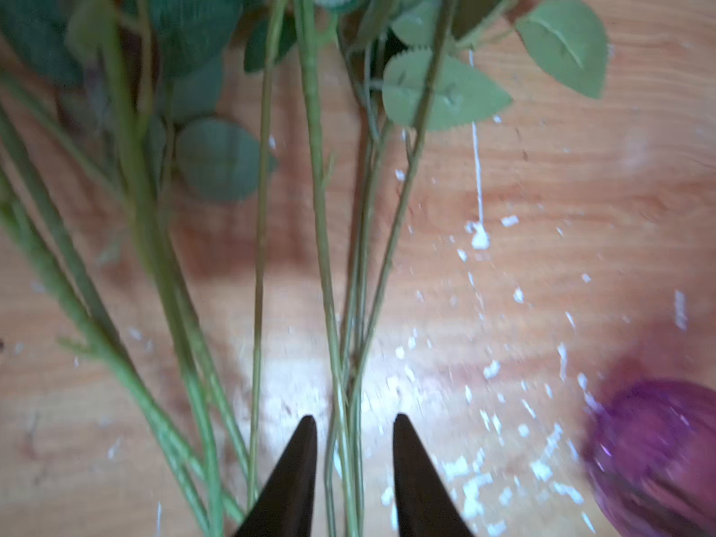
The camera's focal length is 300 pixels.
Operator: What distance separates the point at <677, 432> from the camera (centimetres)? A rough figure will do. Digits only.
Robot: 18
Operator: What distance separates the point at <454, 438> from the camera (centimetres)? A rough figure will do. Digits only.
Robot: 19
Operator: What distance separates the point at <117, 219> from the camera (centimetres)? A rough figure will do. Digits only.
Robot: 13
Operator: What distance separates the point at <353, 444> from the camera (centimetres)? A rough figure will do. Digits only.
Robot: 17
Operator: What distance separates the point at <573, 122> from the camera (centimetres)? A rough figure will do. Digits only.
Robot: 18
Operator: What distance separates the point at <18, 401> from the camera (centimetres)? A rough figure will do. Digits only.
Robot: 13
